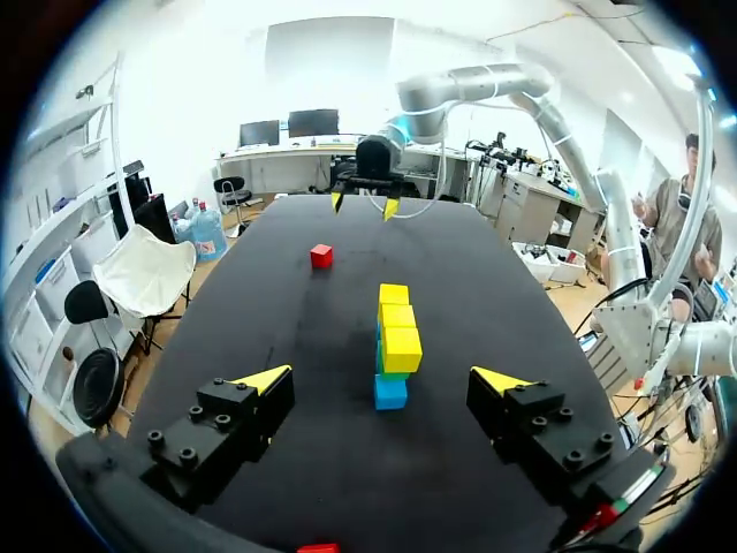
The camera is 256mm above the table.
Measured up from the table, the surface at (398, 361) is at 78mm.
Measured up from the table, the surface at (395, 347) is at 90mm.
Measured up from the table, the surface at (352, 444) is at 0mm.
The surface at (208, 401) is 184mm above the table.
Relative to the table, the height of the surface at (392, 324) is 90mm.
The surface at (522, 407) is 192mm above the table.
